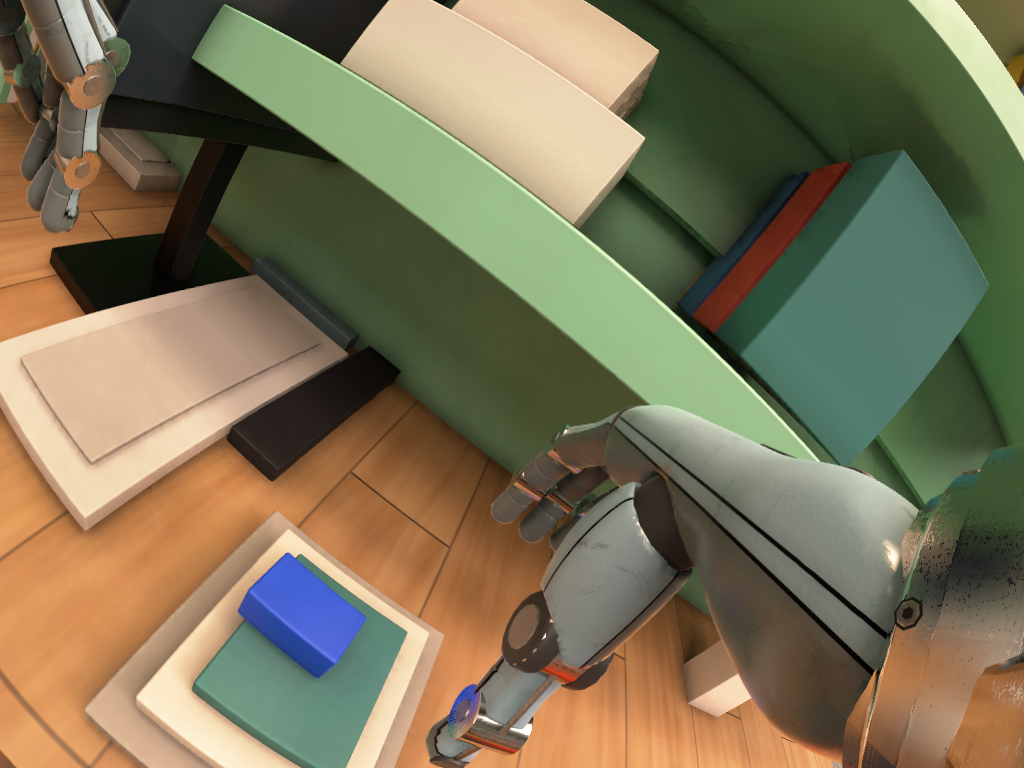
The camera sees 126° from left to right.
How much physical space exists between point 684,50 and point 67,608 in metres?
0.753

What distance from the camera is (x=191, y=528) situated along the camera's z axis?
0.924 feet

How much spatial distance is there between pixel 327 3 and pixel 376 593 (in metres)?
0.521

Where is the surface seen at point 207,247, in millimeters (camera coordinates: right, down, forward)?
(-421, -189, 530)

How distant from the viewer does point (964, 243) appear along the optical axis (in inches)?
9.41

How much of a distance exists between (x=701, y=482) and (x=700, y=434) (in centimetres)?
2.0

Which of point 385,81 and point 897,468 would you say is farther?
point 897,468

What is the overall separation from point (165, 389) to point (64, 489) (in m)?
0.135

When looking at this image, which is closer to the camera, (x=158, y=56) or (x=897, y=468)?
(x=158, y=56)

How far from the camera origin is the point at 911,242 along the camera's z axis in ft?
0.826

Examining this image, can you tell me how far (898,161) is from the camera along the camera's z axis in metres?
0.235

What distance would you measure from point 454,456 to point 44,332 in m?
0.499

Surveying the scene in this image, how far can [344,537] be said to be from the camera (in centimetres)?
38.4

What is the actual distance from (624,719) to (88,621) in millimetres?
492

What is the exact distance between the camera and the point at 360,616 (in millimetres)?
232

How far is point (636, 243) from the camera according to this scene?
21.40 inches

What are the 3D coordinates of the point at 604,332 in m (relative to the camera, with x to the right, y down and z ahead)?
(0.052, -0.029, 0.257)

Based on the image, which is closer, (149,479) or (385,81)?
(149,479)

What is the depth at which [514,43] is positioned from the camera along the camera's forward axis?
31.9 centimetres

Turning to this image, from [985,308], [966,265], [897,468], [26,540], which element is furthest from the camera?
[897,468]

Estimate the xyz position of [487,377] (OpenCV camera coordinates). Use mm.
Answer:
(-33, -9, 629)

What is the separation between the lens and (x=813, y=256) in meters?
0.286

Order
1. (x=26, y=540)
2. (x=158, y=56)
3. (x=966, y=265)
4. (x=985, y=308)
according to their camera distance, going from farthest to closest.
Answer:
(x=985, y=308) → (x=966, y=265) → (x=158, y=56) → (x=26, y=540)
